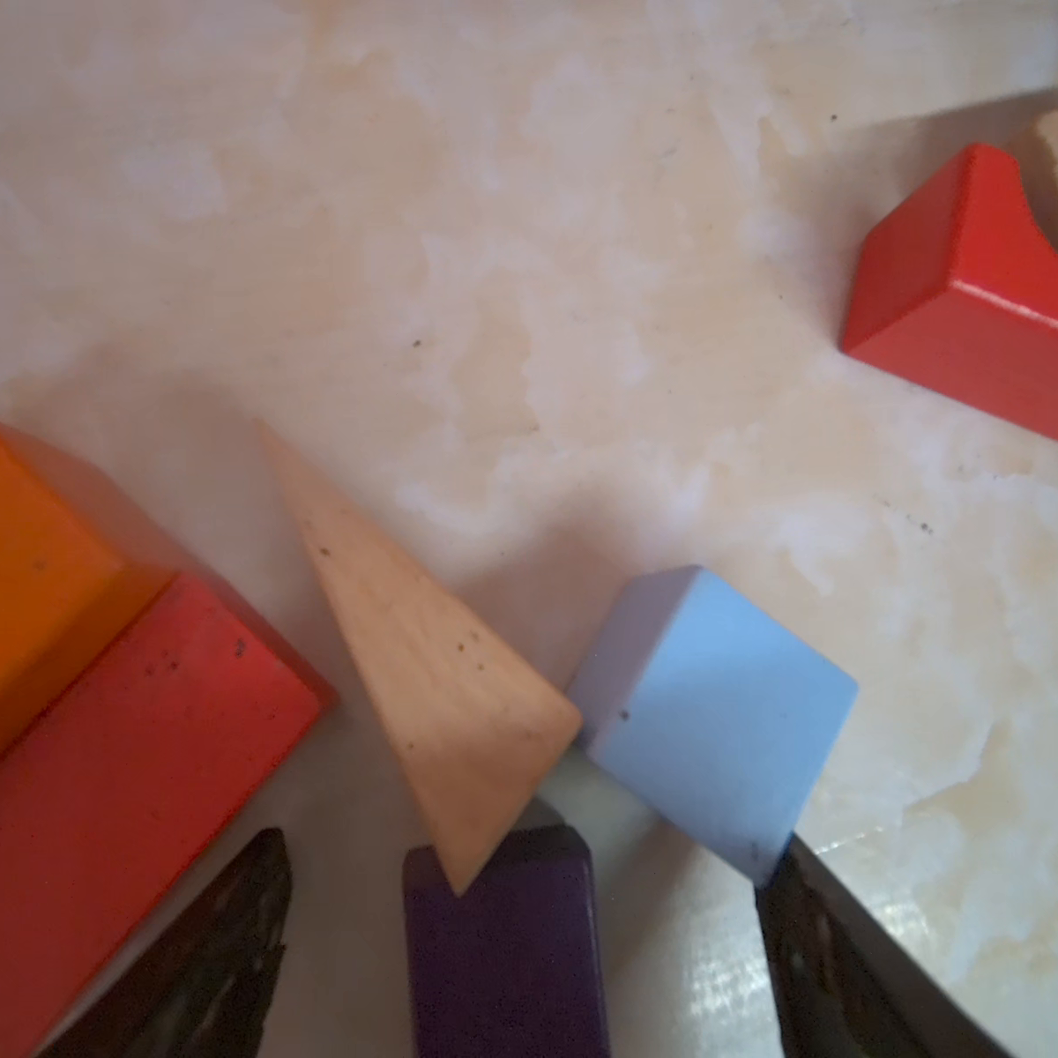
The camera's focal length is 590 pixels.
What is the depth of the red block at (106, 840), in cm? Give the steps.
Actual span ≈ 2.8 cm
Opposite edges: (11, 749), (163, 895)
Span in the image = √((163 - 11)² + (895 - 749)²) = 211 px
Depth = focal length × actual span / span in the image = 590 × 2.8 / 211 = 7.8 cm
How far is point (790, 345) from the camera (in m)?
0.125
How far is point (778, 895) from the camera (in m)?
0.086
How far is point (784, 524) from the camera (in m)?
0.119
